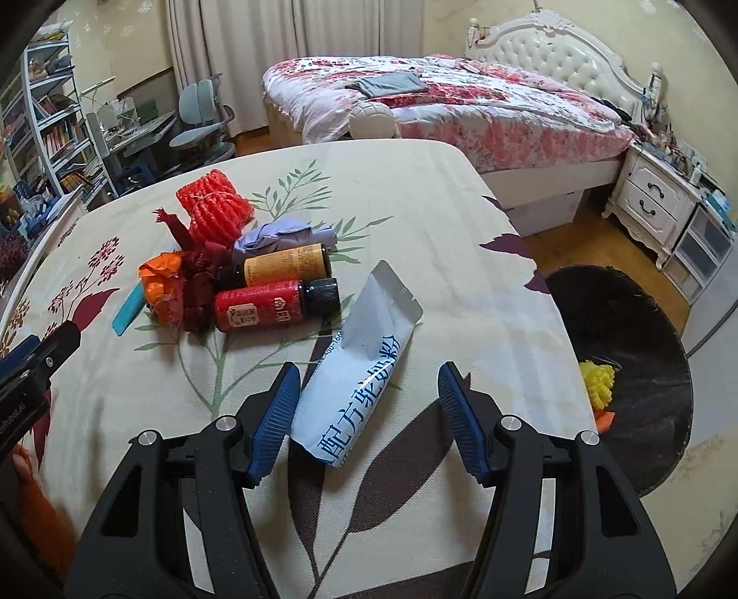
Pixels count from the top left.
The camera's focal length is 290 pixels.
Question: Could you tell me the width of the silver pouch?
Options: 16 mm | 28 mm
Answer: 28 mm

